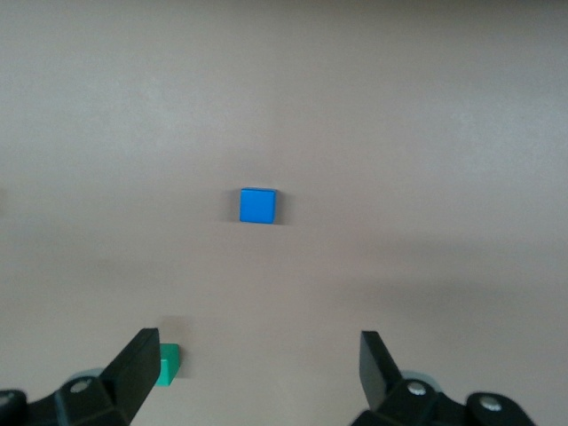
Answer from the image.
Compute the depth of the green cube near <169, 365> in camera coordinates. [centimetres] Roughly 56.5 centimetres
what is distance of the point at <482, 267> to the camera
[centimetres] Roughly 57.1 centimetres
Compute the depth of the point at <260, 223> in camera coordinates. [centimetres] Roughly 52.4 centimetres
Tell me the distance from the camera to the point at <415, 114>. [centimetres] Roughly 53.5 centimetres
